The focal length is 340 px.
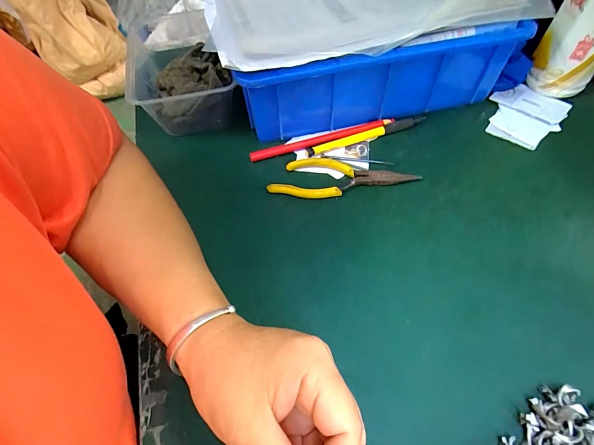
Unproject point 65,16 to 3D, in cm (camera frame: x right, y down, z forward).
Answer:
(-103.8, -92.4, 152.4)

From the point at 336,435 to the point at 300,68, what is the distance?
0.272 m

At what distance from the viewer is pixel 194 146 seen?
0.380 m

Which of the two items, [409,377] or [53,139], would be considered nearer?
[53,139]

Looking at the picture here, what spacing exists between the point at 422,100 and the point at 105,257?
13.41 inches

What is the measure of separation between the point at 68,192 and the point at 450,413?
0.943ft

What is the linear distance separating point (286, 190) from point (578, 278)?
25.4 centimetres

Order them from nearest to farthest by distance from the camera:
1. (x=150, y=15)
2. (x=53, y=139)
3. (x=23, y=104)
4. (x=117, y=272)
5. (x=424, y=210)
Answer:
(x=23, y=104), (x=53, y=139), (x=117, y=272), (x=424, y=210), (x=150, y=15)

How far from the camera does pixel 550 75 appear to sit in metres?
0.376

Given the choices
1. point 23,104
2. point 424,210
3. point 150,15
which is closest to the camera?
point 23,104

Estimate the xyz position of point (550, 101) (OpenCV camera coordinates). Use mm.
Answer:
(285, -136, 382)

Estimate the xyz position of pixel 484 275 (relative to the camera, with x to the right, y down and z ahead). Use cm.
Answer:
(15.4, 4.4, 28.1)

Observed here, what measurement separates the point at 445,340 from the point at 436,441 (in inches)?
2.68

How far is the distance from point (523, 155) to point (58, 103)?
0.399 meters

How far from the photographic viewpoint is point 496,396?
23.2 centimetres

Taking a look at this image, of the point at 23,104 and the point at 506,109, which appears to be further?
the point at 506,109

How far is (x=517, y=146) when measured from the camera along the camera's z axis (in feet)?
1.167

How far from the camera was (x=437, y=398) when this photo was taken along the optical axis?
23.4cm

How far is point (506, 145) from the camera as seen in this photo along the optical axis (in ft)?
1.176

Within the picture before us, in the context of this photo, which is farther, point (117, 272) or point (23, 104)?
point (117, 272)

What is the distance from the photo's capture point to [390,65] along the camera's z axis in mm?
315

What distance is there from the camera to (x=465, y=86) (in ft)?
1.213

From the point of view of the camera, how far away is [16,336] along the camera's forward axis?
14.5 centimetres
